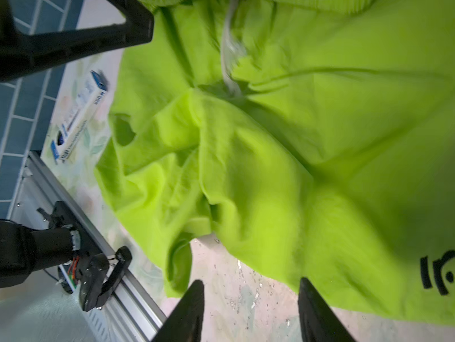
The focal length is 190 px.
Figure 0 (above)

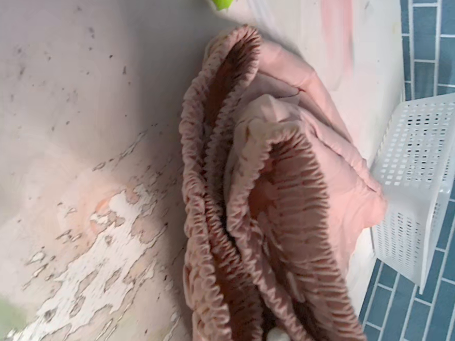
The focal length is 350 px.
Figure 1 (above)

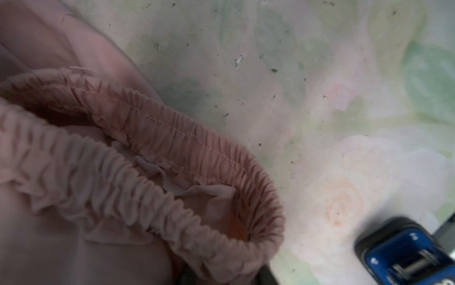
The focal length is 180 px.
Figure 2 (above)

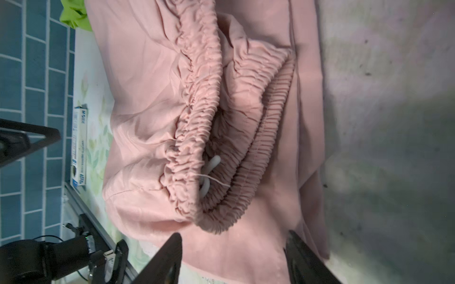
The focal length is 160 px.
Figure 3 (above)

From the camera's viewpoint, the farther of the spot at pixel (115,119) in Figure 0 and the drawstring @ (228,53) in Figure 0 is the spot at pixel (115,119) in Figure 0.
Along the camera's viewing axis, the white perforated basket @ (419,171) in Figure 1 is 56.2 centimetres out.
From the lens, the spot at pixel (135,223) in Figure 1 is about 19.5 centimetres away.
